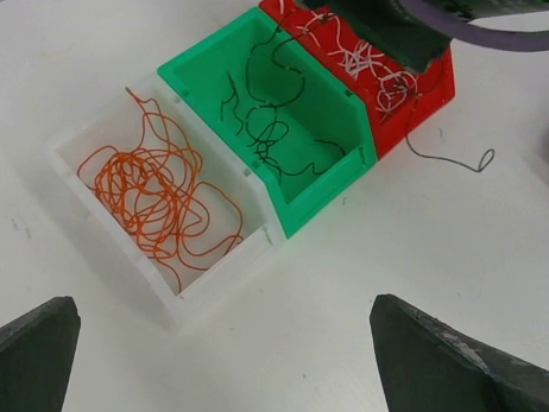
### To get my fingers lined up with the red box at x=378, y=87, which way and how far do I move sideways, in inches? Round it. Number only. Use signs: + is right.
+6

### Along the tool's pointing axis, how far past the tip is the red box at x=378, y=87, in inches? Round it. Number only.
14

